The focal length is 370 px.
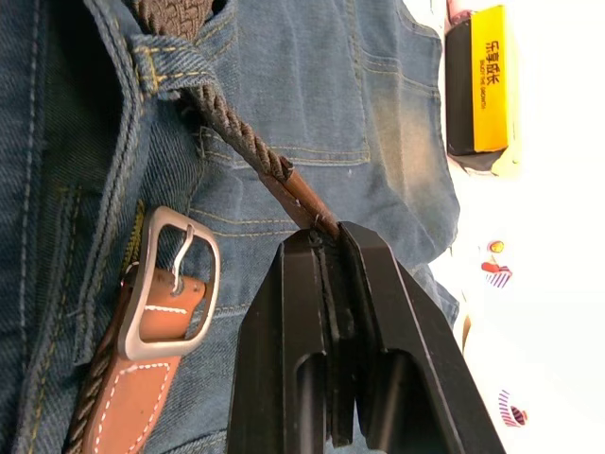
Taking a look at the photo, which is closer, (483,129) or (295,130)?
(295,130)

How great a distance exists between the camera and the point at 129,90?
0.082 metres

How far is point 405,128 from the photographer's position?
36.7cm

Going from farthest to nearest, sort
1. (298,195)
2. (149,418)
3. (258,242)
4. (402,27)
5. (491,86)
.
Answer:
(491,86) → (402,27) → (258,242) → (149,418) → (298,195)

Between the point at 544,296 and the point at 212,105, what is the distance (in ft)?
2.045

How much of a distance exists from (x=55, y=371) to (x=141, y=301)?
2.6 cm

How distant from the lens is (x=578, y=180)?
21.21 inches

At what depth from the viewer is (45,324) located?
9.0 centimetres

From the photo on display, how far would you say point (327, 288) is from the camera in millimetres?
71

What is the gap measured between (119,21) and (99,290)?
0.065m

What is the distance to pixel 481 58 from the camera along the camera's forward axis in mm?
489

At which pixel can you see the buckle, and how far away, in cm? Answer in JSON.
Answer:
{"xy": [176, 283], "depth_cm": 11.3}

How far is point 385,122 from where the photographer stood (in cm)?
32.0

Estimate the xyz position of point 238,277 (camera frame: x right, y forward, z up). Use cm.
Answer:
(-2.8, 16.5, -2.4)

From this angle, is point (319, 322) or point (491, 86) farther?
point (491, 86)

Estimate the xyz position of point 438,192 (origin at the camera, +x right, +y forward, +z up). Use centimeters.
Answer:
(15.2, 41.1, 3.3)

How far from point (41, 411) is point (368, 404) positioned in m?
0.080

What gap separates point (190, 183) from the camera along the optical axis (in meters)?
0.125
